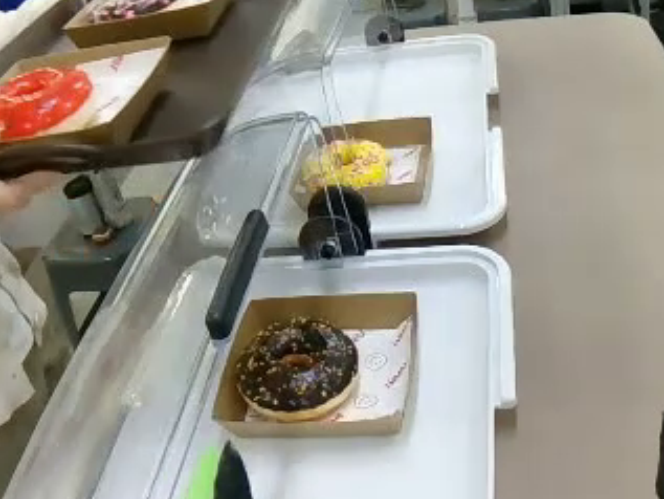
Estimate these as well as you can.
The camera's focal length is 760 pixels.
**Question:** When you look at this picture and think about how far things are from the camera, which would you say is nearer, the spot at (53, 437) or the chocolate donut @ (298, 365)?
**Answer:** The spot at (53, 437) sits closer.

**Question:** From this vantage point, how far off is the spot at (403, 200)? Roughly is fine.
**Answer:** That's 0.74m.

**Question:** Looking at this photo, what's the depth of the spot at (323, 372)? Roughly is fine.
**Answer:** Estimated at 0.55m.

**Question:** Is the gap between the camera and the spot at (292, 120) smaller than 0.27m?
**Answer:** Nope.

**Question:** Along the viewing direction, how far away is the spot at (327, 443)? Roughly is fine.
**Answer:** Maybe 0.53m.

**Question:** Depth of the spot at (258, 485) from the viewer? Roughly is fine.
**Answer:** It's roughly 0.51m from the lens.

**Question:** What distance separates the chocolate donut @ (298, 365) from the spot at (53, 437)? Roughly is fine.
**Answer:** My estimate is 0.22m.

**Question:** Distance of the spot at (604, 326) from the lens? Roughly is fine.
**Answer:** The spot at (604, 326) sits about 0.58m away.

